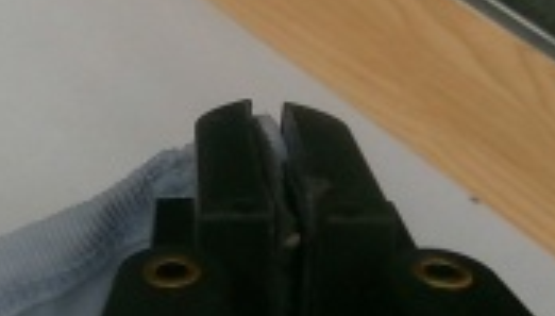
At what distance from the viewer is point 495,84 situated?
307 mm

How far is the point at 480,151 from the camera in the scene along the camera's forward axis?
11.31 inches

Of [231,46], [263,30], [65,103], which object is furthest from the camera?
[263,30]

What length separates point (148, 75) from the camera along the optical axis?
0.854ft

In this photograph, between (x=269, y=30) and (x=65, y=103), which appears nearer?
(x=65, y=103)

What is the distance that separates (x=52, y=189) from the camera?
9.08 inches

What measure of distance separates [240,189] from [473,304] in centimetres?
3.0

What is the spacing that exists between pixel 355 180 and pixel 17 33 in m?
0.213

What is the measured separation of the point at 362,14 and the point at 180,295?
265 mm

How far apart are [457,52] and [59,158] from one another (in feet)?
0.585

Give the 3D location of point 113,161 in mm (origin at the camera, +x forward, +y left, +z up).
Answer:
(239, 58, -1)

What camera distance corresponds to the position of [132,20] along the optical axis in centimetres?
27.2

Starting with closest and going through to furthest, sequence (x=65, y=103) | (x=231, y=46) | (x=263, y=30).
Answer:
(x=65, y=103), (x=231, y=46), (x=263, y=30)

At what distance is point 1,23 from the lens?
0.263 meters

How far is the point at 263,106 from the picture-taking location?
0.853 ft

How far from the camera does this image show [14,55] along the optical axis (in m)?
0.257

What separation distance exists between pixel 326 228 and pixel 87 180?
0.169 metres

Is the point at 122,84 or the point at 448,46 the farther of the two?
the point at 448,46

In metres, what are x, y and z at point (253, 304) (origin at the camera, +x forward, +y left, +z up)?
(0.082, 0.003, -0.017)

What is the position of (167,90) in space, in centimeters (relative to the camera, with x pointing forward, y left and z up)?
(25.7, 4.2, 2.5)

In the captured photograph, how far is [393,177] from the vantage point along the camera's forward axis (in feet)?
0.824

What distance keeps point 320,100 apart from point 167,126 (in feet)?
0.192
